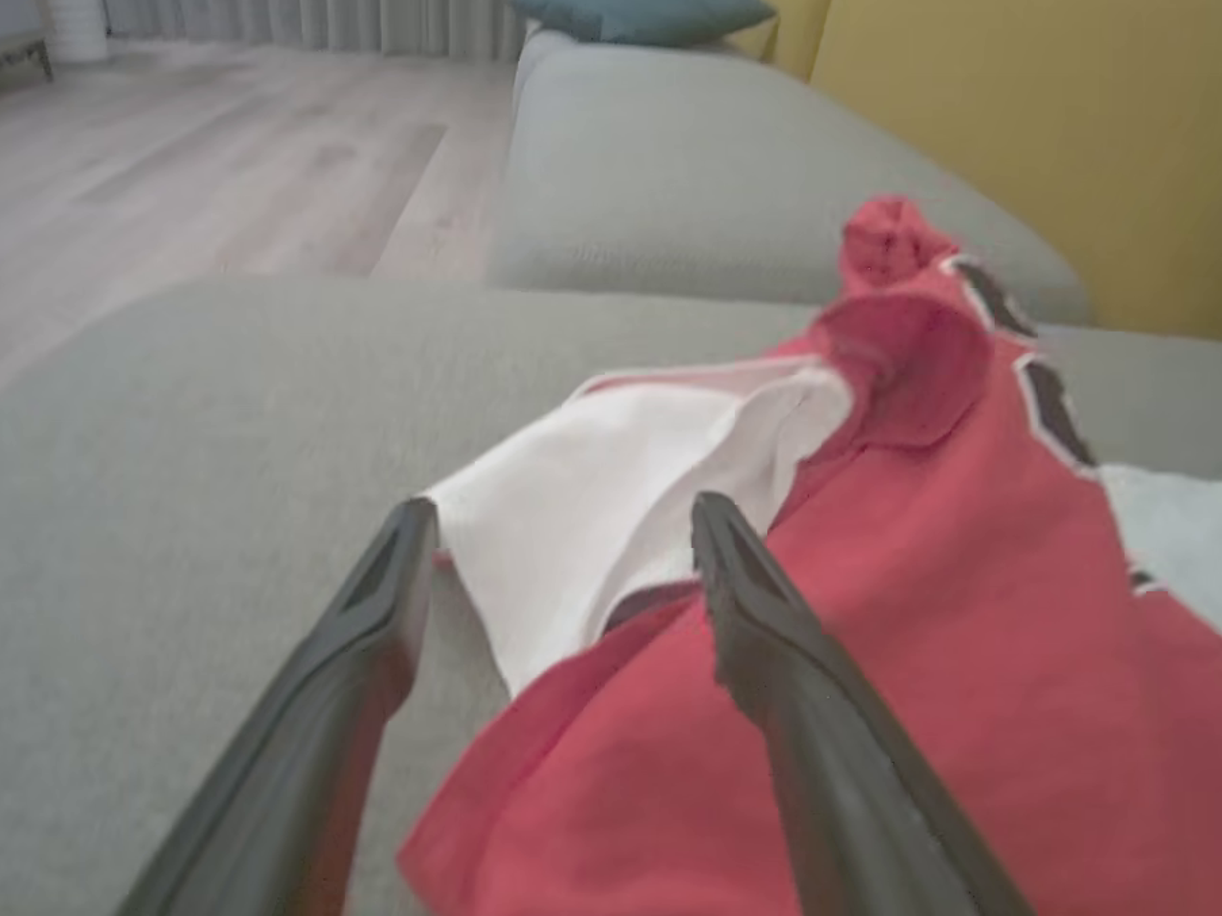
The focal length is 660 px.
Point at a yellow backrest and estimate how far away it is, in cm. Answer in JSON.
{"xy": [1165, 88], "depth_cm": 58.0}
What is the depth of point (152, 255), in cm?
126.0
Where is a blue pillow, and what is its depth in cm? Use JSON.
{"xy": [654, 7], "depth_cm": 141.8}
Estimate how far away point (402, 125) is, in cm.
214.7
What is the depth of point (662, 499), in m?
0.170
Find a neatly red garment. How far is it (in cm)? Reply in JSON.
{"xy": [1153, 792], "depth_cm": 13.7}
